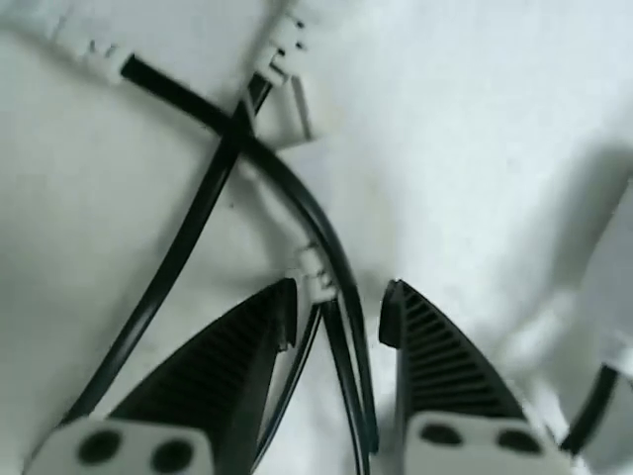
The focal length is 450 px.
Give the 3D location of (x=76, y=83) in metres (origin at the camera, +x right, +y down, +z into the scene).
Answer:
(-0.057, -0.036, 0.110)

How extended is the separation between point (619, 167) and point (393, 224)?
0.07 metres

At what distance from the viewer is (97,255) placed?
0.392ft

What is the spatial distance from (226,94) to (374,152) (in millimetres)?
41

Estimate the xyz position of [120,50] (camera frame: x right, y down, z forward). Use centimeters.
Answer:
(-4.6, -4.3, 10.9)

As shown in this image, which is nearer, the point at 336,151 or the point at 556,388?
the point at 336,151

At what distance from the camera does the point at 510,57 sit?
0.388 feet

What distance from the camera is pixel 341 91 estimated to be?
0.12 m

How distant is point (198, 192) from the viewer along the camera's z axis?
4.61 inches

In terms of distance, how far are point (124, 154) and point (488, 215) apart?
0.10 metres

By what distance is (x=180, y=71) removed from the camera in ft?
0.37

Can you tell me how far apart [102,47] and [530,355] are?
0.475 feet

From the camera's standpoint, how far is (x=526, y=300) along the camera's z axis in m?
0.13

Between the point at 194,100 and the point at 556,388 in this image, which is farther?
the point at 556,388

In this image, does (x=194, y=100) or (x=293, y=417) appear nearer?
(x=194, y=100)

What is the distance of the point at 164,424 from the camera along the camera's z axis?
0.261 ft

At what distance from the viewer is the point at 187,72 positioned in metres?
0.11

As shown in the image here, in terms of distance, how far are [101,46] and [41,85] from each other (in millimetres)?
17

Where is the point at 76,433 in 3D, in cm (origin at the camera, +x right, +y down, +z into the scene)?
(-3.8, 3.3, 7.3)

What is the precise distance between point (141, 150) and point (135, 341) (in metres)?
0.05

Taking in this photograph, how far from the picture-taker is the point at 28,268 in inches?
4.69
